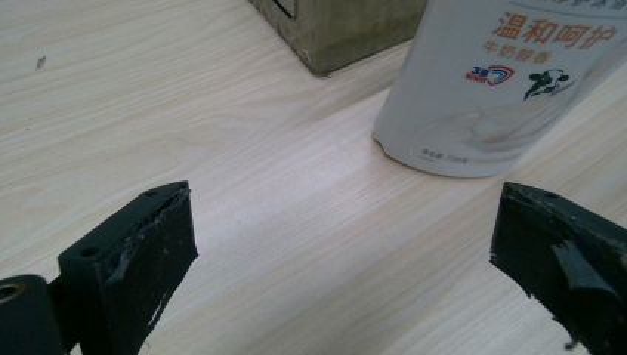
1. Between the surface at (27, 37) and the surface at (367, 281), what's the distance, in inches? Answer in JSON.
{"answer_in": 13.6}
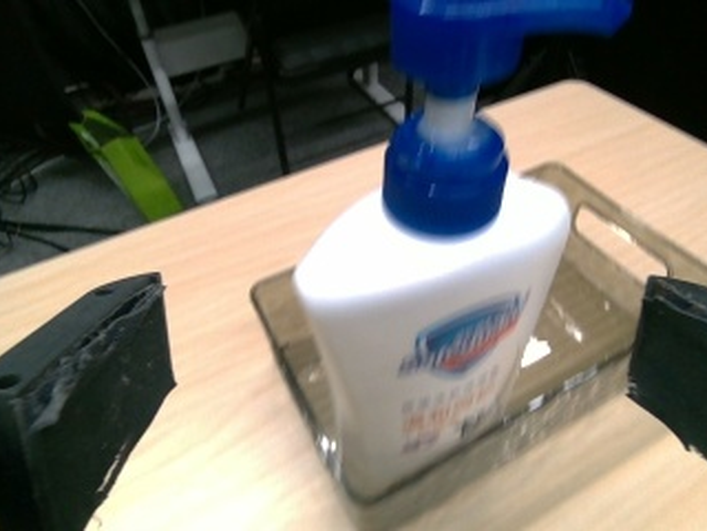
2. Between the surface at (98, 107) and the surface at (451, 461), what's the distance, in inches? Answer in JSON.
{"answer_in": 78.5}
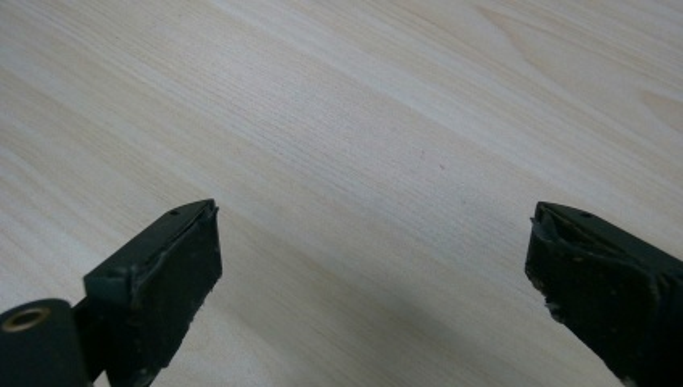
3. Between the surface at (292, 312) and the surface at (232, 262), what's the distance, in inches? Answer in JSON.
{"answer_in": 1.2}
